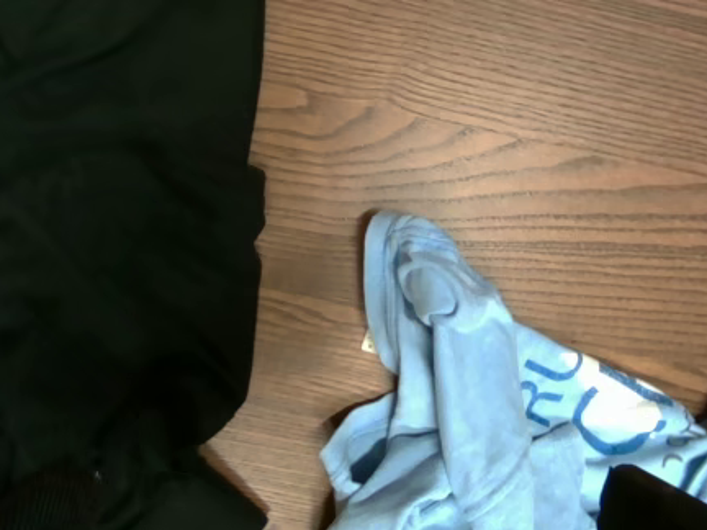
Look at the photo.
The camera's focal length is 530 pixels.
The TCP must translate sideways to align with the black garment near (41, 277), by 18.3 cm to the left.
